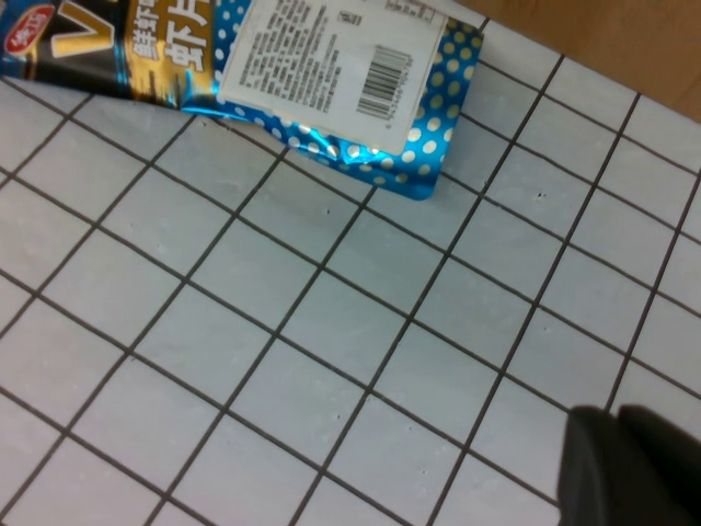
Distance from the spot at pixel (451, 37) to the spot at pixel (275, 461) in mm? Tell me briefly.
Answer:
~208 millimetres
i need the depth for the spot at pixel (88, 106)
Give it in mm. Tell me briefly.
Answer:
332 millimetres from the camera.
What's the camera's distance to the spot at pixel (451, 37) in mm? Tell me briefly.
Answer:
I'd say 314 millimetres.
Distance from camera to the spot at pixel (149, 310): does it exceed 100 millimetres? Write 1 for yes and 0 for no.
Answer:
1
